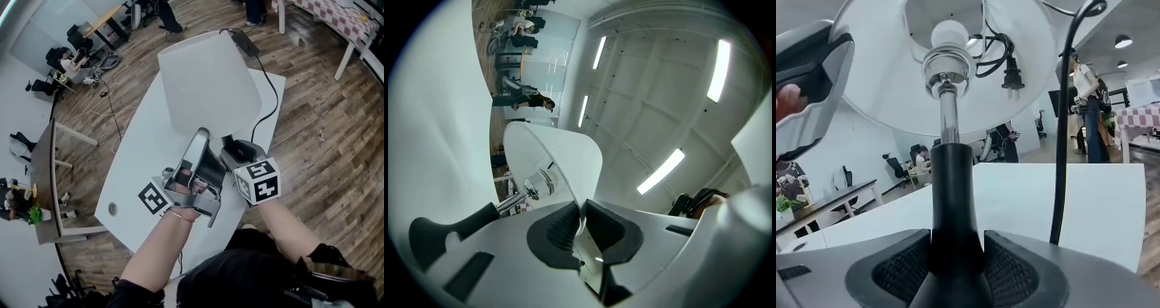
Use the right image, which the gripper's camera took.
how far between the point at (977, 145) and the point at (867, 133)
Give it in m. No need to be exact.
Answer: around 3.3 m
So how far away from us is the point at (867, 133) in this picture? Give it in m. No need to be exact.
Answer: around 3.7 m
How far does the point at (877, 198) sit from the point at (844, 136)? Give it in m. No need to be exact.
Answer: around 2.8 m
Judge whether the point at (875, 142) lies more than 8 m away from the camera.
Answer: no
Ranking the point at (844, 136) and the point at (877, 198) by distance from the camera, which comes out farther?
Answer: the point at (844, 136)
